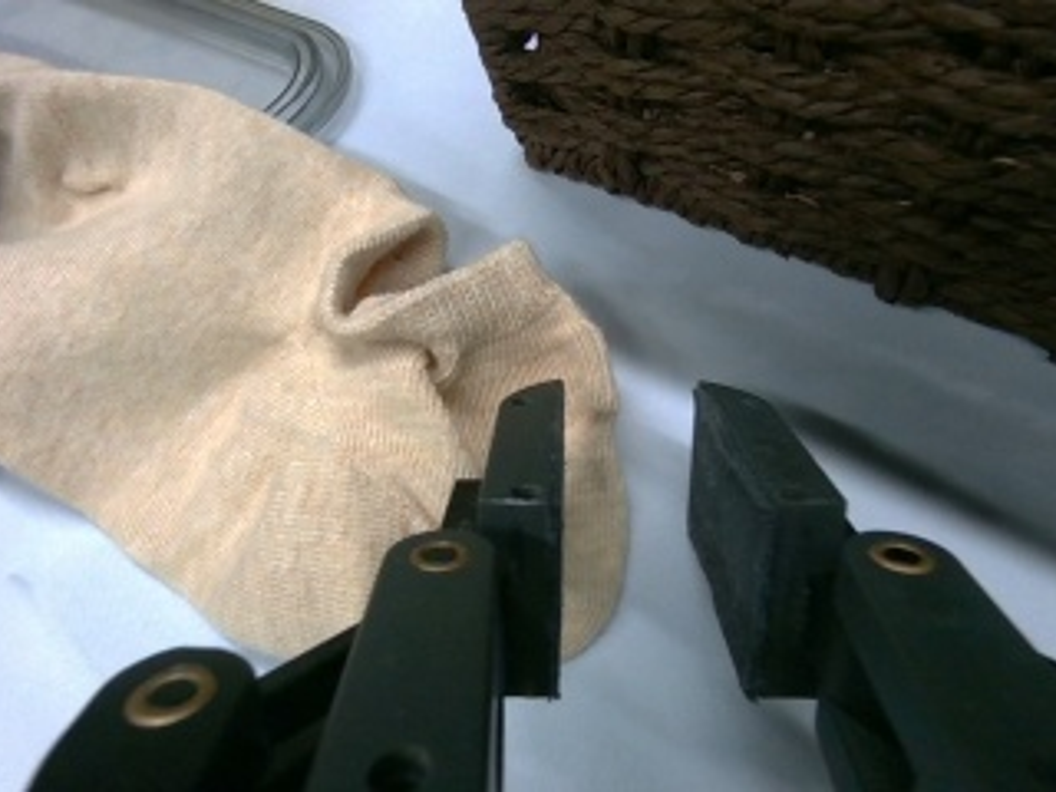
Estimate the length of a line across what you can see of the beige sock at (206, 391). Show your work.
Real size ≈ 7.5 cm
Opposite edges: (128, 549), (327, 151)
Apparent size = √((327 − 128)² + (549 − 151)²) = 445 px
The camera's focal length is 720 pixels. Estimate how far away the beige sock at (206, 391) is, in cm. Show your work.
Distance from the camera = focal length × real size / apparent size = 720 × 7.5 / 445 = 12.1 cm
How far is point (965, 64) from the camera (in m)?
0.087
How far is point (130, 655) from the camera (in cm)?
11.4
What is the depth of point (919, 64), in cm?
9.0
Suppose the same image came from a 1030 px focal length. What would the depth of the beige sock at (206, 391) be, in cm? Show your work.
Distance from the camera = focal length × real size / apparent size = 1030 × 7.5 / 445 = 17.4 cm
